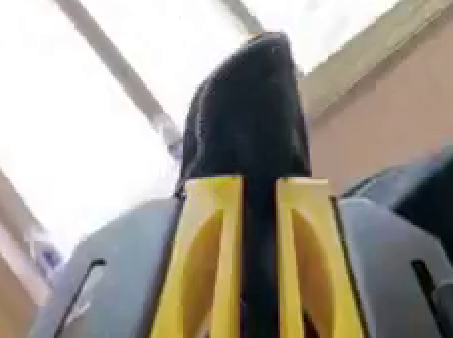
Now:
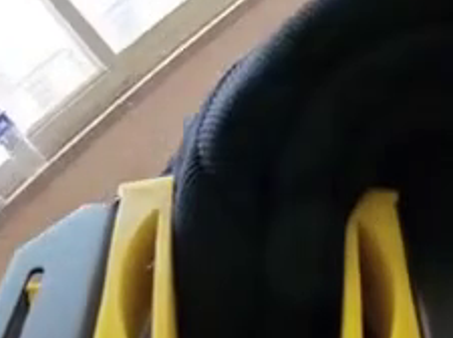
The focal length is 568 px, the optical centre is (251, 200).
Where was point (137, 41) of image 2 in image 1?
[336, 54]
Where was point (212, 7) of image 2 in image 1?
[409, 19]
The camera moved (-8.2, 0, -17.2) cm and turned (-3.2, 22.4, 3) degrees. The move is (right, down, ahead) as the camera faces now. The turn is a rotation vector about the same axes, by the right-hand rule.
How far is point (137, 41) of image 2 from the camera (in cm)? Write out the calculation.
Same point in image 1: (336, 54)
Lens distortion: too large to triangulate
Depth ≈ 188.8 cm
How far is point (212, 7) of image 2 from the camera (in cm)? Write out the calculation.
Same point in image 1: (409, 19)
Lens distortion: too large to triangulate
Depth ≈ 197.4 cm
